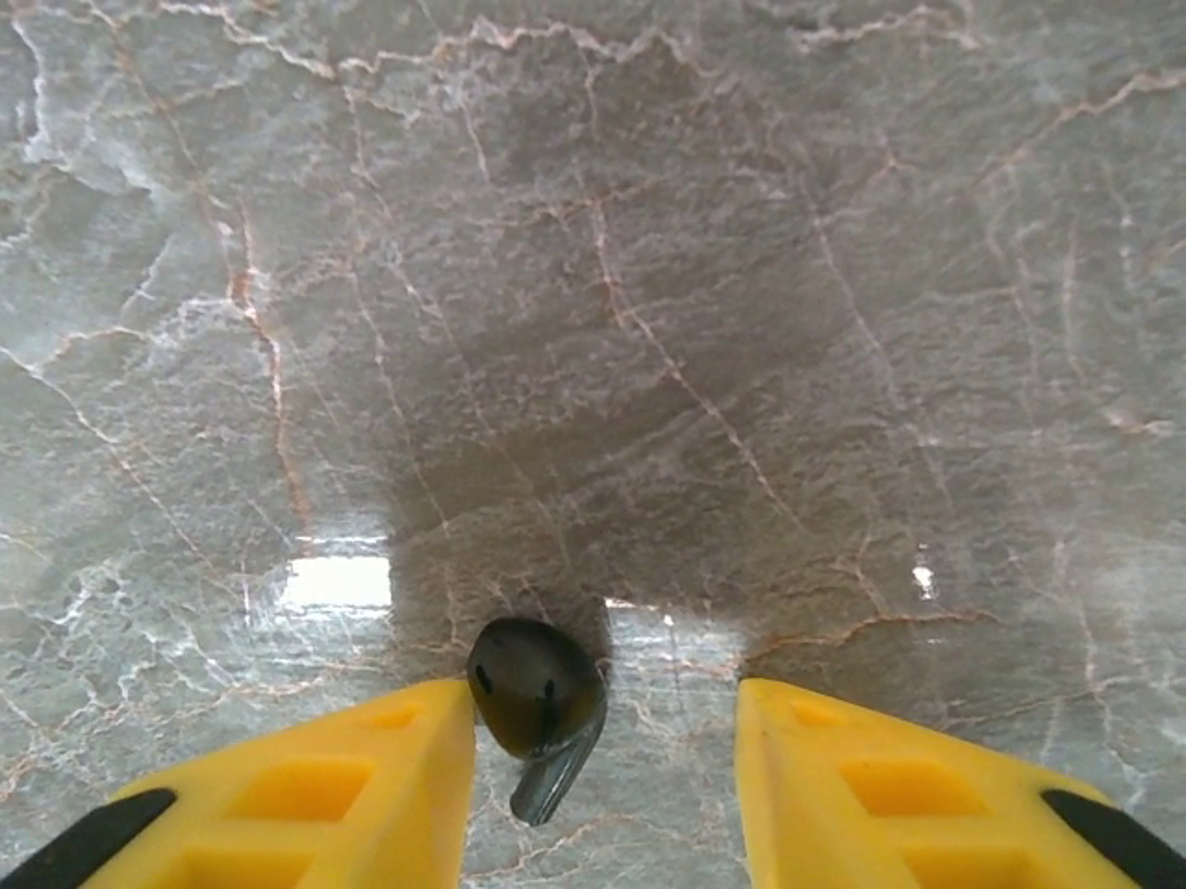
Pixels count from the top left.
Set the gripper width for the black earbud at (538, 686): how wide is it? Reply in plain English. Approximately 1.5 cm.
